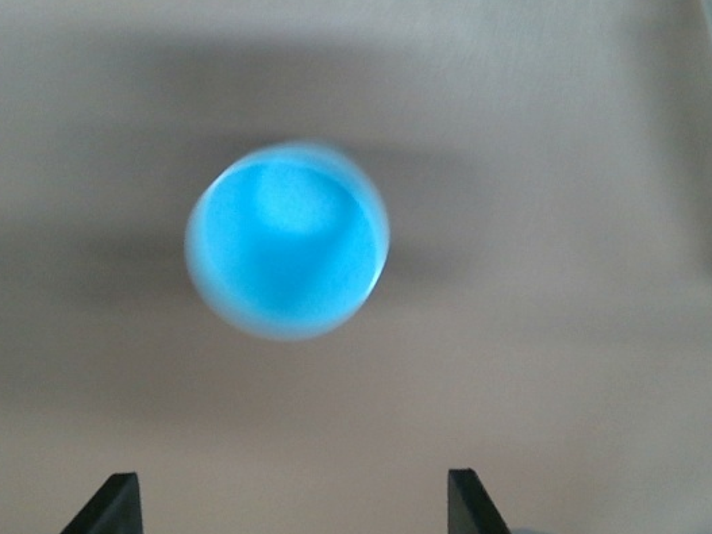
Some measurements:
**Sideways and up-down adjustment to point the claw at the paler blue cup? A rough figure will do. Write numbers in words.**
Left ten millimetres, then up seventy-five millimetres.

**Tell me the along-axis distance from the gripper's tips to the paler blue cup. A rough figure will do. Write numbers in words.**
One hundred thirty-one millimetres.

